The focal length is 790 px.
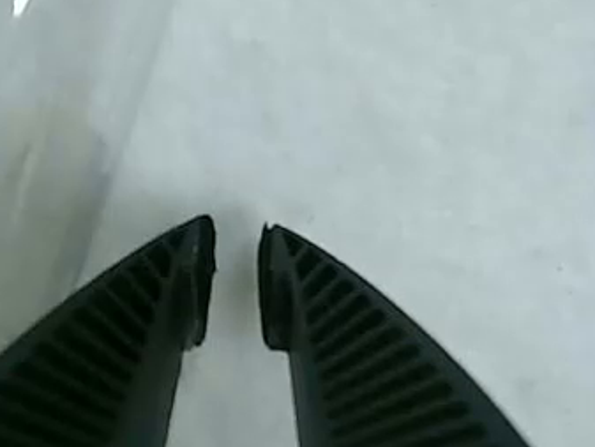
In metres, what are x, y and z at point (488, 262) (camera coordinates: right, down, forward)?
(0.038, 0.008, 0.159)

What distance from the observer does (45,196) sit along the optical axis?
0.14 meters

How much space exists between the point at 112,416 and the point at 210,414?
0.07 metres

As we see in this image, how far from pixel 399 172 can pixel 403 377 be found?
60 mm

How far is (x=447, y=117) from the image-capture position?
0.15 meters

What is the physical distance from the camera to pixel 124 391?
0.10 meters

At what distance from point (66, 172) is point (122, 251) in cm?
2.0

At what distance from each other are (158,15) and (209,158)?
0.03 metres

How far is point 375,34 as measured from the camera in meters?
0.15

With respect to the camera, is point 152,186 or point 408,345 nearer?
point 408,345

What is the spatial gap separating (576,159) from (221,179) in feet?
0.23

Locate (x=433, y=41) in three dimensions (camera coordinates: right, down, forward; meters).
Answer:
(0.026, -0.034, 0.148)

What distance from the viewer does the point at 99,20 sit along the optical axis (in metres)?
0.13

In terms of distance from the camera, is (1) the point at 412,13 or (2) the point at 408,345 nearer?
(2) the point at 408,345

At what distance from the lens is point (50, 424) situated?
0.09 metres

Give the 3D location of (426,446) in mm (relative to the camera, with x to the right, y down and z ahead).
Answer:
(14, 25, 92)

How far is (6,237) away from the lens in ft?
0.46

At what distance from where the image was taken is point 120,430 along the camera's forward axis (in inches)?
3.70

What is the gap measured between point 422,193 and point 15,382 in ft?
0.28

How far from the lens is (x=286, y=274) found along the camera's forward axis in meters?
0.12

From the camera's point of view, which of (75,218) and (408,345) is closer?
(408,345)
